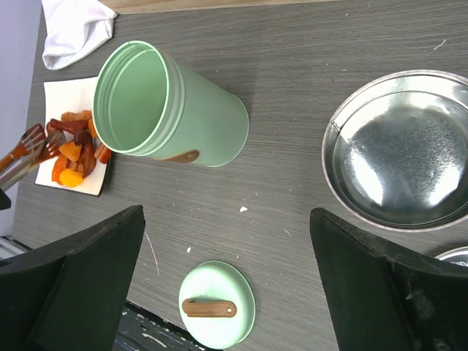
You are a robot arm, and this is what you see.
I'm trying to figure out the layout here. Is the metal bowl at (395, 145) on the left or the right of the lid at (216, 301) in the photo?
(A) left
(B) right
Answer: B
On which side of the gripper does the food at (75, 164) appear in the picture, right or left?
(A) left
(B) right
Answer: A
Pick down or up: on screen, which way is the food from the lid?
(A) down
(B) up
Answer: B
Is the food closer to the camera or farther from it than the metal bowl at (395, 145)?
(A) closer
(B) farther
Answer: B
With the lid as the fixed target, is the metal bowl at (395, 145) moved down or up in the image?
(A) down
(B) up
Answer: A
